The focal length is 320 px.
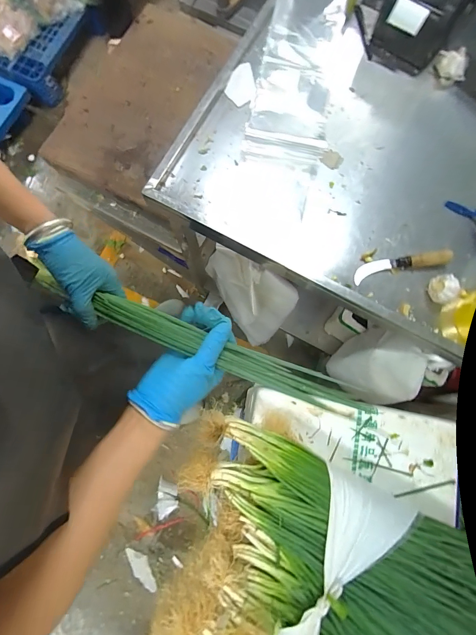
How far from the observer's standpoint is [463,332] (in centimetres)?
60.9

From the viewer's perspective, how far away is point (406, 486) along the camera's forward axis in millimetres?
669

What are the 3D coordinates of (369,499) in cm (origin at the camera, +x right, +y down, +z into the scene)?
(22.3, 30.9, 53.9)

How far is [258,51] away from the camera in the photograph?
0.69m

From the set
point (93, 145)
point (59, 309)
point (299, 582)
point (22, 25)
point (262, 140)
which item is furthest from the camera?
point (22, 25)

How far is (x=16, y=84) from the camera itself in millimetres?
1455

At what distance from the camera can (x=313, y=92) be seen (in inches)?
26.42

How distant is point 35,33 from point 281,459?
83.01 inches

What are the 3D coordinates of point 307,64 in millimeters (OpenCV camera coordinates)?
(148, -542, 682)

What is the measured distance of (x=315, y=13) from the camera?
70.1 centimetres

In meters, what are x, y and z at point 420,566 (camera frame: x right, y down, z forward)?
(0.291, 0.396, 0.506)

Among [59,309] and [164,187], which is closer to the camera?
[59,309]

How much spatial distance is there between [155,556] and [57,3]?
7.963 feet

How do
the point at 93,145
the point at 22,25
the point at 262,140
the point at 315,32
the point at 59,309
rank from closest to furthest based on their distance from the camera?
the point at 59,309 → the point at 262,140 → the point at 315,32 → the point at 93,145 → the point at 22,25

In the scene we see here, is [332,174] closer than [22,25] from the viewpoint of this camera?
Yes

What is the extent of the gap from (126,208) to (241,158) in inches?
17.66

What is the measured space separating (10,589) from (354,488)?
485 mm

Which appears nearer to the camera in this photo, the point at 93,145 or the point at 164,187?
the point at 164,187

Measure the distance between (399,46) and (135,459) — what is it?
0.92m

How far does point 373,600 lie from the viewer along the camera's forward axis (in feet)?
1.58

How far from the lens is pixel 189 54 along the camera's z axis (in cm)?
94.5

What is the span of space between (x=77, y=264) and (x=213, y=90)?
0.50m

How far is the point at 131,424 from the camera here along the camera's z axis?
34.3cm
